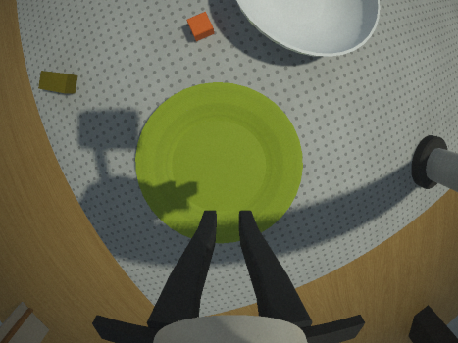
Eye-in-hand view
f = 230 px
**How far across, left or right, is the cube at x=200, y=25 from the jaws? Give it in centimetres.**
It's 3 centimetres left.

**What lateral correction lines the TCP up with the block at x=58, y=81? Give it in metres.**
Best guess: 0.22 metres left.

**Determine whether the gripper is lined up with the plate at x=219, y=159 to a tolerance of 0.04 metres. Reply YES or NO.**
YES

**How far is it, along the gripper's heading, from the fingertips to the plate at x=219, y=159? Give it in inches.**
4 inches forward.

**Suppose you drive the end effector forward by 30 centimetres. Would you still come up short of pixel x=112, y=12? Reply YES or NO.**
NO

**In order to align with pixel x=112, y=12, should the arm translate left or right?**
Left, judging by the image.

